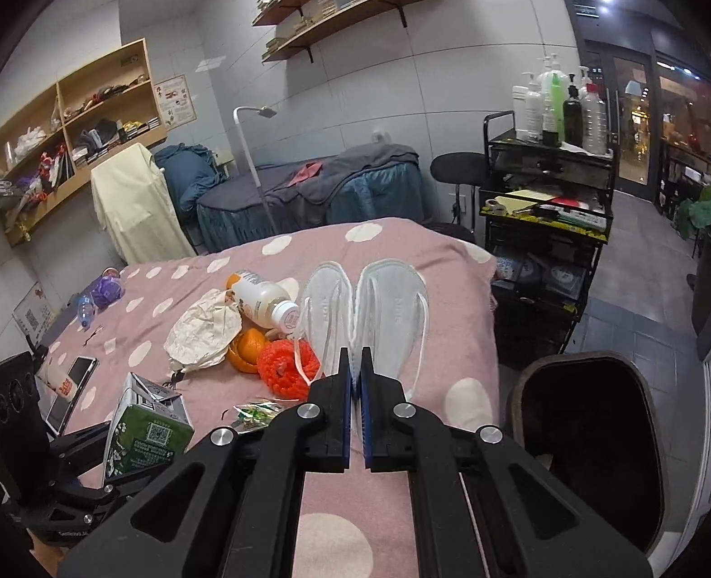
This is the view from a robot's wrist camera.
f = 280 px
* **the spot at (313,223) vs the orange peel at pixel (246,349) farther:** spot at (313,223)
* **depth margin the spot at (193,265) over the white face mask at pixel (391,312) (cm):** 58
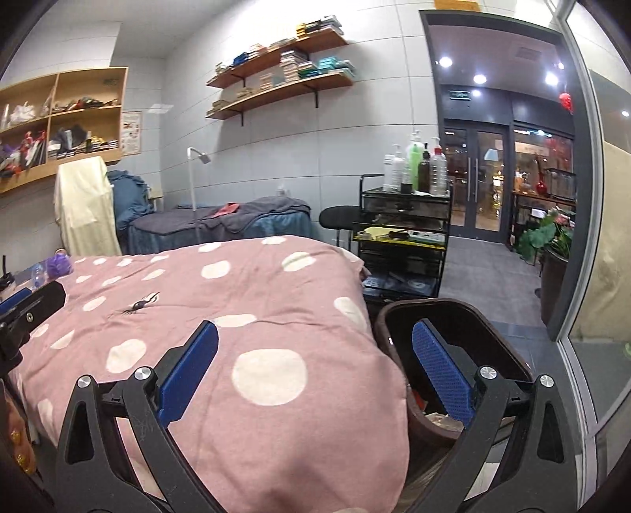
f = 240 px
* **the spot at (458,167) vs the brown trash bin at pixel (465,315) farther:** spot at (458,167)
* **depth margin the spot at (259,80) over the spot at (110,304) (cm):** 109
